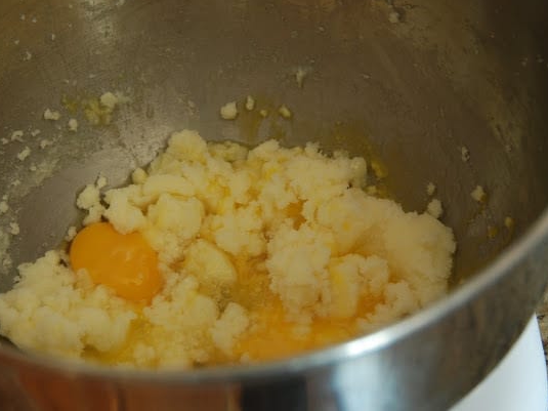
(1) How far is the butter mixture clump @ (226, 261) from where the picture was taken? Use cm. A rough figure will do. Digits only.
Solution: 42
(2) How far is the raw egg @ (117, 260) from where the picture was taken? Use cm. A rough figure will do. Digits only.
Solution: 42
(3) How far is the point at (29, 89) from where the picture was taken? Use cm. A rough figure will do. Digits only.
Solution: 43
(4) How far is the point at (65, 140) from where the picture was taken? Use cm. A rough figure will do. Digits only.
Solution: 44
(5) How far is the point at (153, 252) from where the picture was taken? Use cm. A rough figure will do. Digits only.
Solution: 42
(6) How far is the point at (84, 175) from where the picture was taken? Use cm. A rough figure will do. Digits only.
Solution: 45
